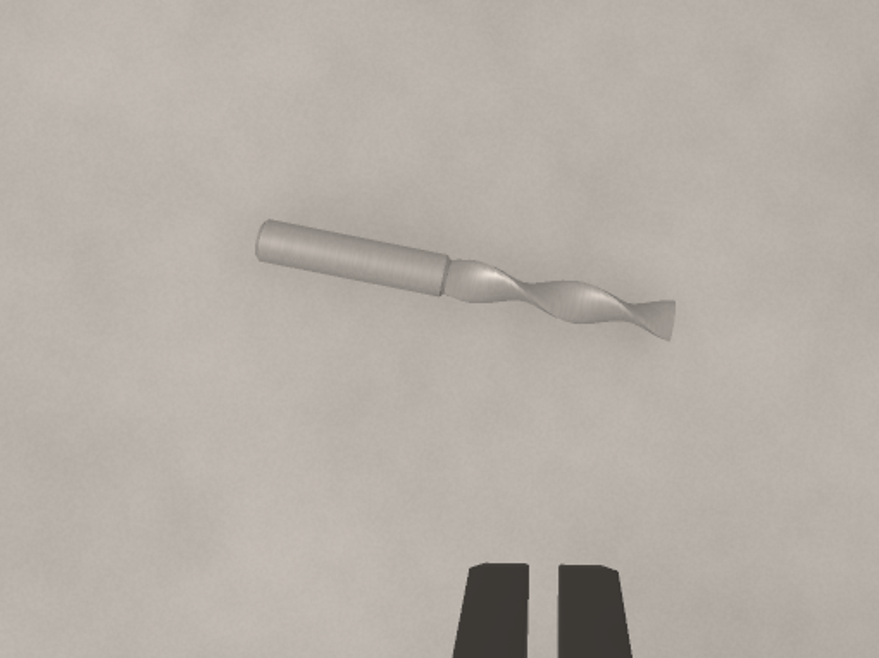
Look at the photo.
Query: Work out how far the tray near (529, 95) is from the camera's viewpoint.
Result: 21.1 cm.
Query: Which way and how far, on each of its three axes, should the hand travel to reach point (467, 54)?
Result: Left 1.9 cm, up 3.1 cm and forward 12.4 cm.
Query: Moving forward 20 cm along where it's aimed, does the hand stay short of the drill bit?
Result: Nope.
Query: How far does the drill bit sit to either side of the jaws?
Result: Left 2.1 cm.
Query: Is the tray left or right of the gripper, and by how much?
Result: Left 0.5 cm.
